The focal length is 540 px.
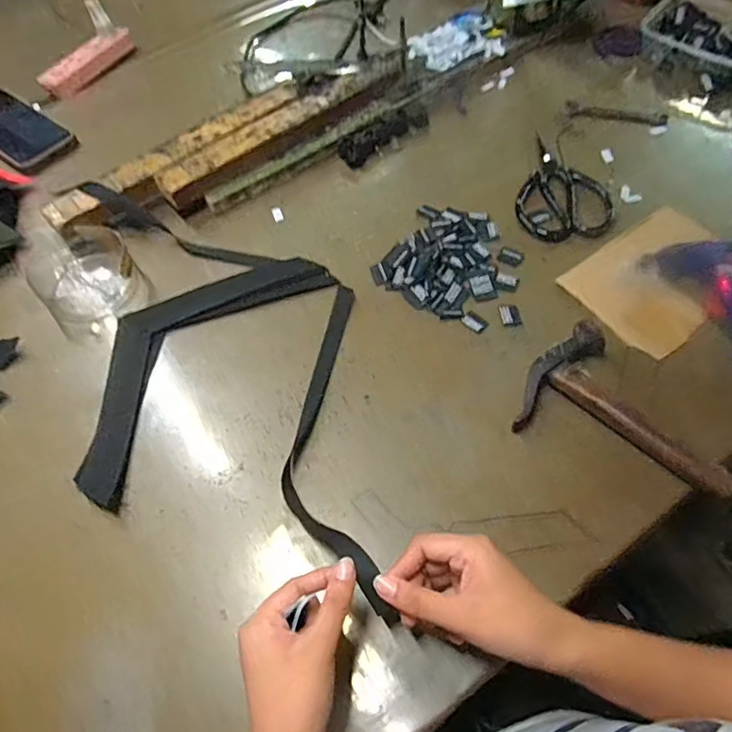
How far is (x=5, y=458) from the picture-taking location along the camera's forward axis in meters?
0.488

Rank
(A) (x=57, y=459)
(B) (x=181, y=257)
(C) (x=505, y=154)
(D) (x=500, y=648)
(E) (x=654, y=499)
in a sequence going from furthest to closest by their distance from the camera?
(C) (x=505, y=154)
(B) (x=181, y=257)
(A) (x=57, y=459)
(E) (x=654, y=499)
(D) (x=500, y=648)

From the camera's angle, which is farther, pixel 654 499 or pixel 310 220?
pixel 310 220

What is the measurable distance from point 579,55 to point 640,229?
32.1 centimetres

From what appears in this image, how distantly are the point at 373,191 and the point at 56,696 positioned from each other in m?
0.577

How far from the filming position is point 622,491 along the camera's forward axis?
440 mm

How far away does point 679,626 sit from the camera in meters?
0.904

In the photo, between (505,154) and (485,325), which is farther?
(505,154)

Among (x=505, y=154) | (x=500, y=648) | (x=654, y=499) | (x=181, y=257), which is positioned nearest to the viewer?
(x=500, y=648)

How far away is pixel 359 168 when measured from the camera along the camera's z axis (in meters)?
0.690

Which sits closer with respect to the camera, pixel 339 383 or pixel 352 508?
pixel 352 508

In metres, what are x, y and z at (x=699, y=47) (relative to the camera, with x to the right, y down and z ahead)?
(0.435, -0.407, 0.757)

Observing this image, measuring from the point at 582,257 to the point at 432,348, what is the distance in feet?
0.642

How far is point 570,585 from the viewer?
1.309 feet

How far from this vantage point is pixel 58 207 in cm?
60.6

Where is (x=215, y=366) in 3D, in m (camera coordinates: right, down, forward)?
(-0.146, 0.003, 0.536)

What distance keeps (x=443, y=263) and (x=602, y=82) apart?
0.362 meters

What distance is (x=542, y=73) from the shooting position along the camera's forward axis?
2.490ft

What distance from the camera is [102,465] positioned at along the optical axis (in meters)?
0.472

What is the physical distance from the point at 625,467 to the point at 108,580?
0.438m

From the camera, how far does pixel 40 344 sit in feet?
1.812

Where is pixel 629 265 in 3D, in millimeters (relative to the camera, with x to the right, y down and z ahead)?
(269, -99, 567)

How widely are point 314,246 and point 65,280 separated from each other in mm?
261
